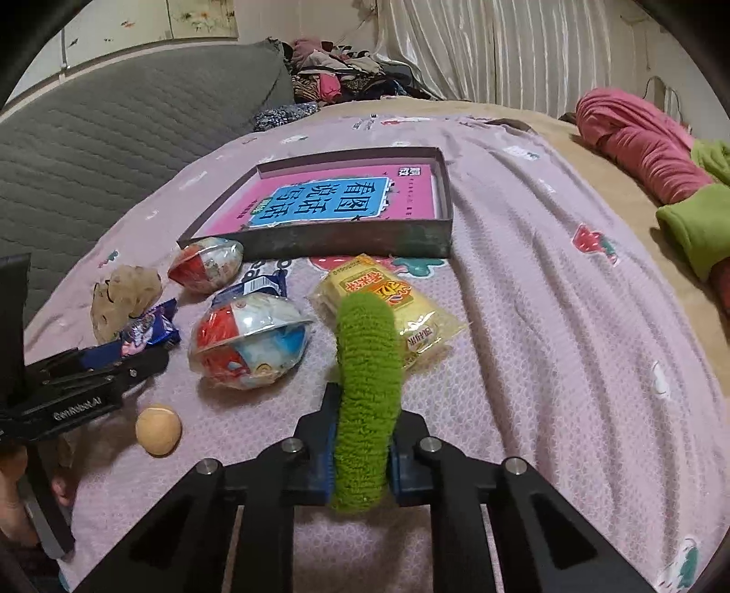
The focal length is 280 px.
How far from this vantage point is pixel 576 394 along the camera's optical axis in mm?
117

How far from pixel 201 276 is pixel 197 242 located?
3.6cm

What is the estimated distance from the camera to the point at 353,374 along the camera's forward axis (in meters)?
0.094

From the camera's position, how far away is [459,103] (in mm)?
1019

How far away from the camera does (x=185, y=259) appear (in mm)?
212

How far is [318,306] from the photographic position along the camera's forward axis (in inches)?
7.80

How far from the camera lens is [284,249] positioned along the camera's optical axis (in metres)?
0.256

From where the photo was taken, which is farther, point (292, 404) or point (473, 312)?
point (473, 312)

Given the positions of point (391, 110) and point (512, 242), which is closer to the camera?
point (512, 242)

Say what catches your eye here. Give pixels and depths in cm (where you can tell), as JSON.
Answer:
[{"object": "yellow snack packet", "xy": [393, 301]}, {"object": "small tan ball", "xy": [158, 429], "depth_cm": 12.2}, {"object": "fuzzy green ring", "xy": [369, 388]}]

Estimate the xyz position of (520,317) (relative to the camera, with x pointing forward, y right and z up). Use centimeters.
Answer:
(16.1, 10.2, 0.1)

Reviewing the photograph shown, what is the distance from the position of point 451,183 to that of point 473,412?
0.285 metres

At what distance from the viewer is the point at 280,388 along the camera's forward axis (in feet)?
0.496

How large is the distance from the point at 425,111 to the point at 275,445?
43.97 inches

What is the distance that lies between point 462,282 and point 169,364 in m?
0.234

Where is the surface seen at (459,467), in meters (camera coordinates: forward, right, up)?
(0.067, 0.027, -0.042)

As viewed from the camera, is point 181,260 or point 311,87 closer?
point 181,260

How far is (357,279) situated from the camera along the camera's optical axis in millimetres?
166
